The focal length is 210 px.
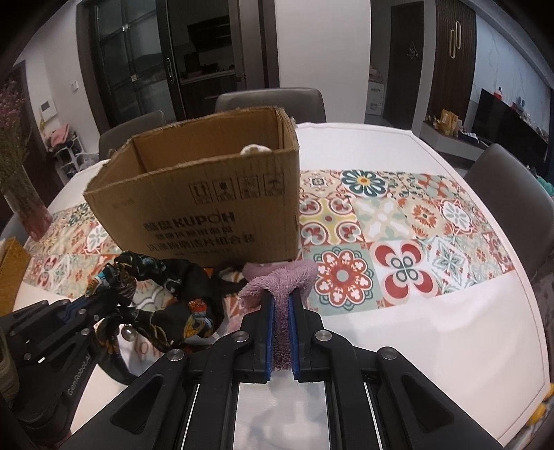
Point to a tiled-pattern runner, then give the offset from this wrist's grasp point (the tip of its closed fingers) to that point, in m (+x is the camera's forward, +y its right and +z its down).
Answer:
(398, 222), offset (0.182, 0.192, -0.063)

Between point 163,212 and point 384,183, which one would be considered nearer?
point 163,212

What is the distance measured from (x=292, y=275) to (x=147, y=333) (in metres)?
0.142

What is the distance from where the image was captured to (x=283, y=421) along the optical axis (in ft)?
0.490

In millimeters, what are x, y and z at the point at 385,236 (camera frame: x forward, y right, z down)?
(293, 158, -3)

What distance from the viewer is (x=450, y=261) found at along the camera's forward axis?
252 mm

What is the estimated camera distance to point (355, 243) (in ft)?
0.944

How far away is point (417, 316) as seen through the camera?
0.208 meters

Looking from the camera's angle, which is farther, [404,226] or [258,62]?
[258,62]

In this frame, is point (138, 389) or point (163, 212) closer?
point (138, 389)

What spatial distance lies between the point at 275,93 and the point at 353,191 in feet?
1.577

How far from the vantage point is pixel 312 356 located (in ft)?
0.228

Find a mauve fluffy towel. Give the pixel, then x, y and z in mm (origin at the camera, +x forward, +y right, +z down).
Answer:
(280, 277), at (125, 0, 23)

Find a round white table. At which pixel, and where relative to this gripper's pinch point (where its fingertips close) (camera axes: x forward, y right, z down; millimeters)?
(433,329), offset (64, 185, 74)

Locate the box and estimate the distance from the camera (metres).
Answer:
(208, 194), 0.177 metres

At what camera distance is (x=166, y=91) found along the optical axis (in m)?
1.408

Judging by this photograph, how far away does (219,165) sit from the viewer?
0.516 feet

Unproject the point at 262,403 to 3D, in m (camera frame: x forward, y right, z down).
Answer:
(0.163, -0.018, 0.162)

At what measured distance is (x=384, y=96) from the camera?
266.0 cm

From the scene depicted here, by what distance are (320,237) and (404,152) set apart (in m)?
0.413

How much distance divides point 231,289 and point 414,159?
0.538 meters

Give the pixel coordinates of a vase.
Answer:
(29, 215)
